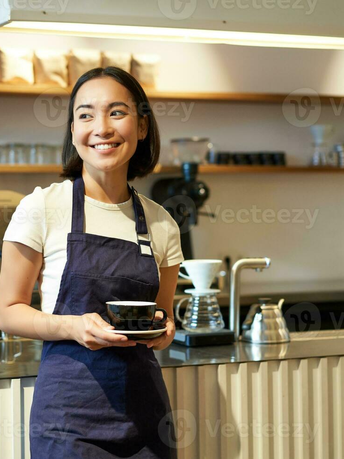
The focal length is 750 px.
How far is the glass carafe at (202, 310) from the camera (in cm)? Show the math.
Endpoints: (174, 312), (221, 312)
Real size ≈ 15.9 cm
Size in the image = 221 - 174 = 47 px
Depth = focal length · real size / size in the image = 750 · 15.9 / 47 = 253.7 cm
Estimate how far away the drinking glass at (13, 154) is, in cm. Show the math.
Endpoints: (12, 142), (12, 164)
Real size ≈ 12.7 cm
Size in the image = 164 - 142 = 22 px
Depth = focal length · real size / size in the image = 750 · 12.7 / 22 = 433.0 cm
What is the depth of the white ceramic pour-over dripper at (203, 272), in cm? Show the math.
Endpoints: (179, 273), (219, 273)
Real size ≈ 13.3 cm
Size in the image = 219 - 179 = 40 px
Depth = focal length · real size / size in the image = 750 · 13.3 / 40 = 249.4 cm
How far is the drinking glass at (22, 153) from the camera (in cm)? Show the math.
Endpoints: (21, 143), (21, 163)
Real size ≈ 12.1 cm
Size in the image = 163 - 143 = 20 px
Depth = focal length · real size / size in the image = 750 · 12.1 / 20 = 453.8 cm
